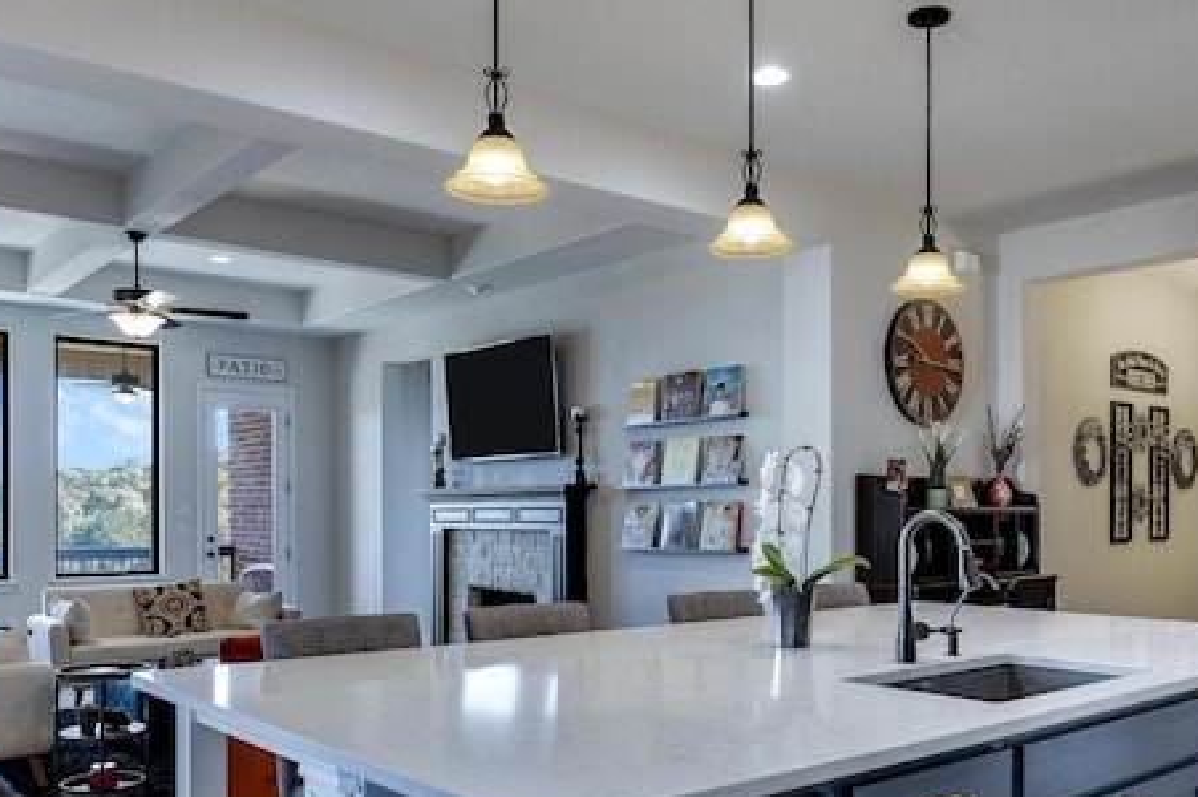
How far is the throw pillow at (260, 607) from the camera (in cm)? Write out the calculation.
Edges: (232, 610), (281, 610)
Actual span ≈ 32.6 cm
Apparent span = 281 - 232 = 49 px
Focal length ≈ 1110 px
Depth = focal length · actual span / apparent span = 1110 · 32.6 / 49 = 738.5 cm
